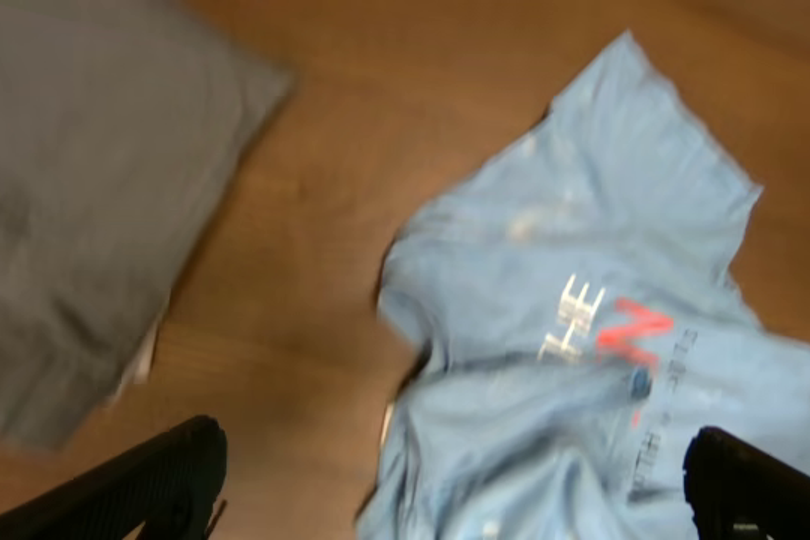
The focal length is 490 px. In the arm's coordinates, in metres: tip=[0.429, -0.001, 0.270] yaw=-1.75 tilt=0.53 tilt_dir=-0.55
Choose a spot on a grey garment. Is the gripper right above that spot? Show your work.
Grey garment: pixel (125, 102)
Spot straight below the gripper: (380, 330)
Error right in the image: about -0.147 m
Error up in the image: about 0.132 m
Image right, in the arm's axes = (cos(yaw), sin(yaw)) = (cos(-1.75), sin(-1.75)) = (-0.178, -0.984)
Image up, in the arm's axes = (-sin(yaw), cos(yaw)) = (0.984, -0.178)
Move = error right * image right + error up * image up = -0.147 * (-0.178, -0.984) + 0.132 * (0.984, -0.178) = (0.156, 0.121) m
New position = tip + move = (0.429, -0.001) + (0.156, 0.121) = (0.585, 0.120) m
Distance to move = sqrt(0.156^2 + 0.121^2) = 0.197 m
Lined up (within 0.02 m)? 0.197 >= 0.02, so no
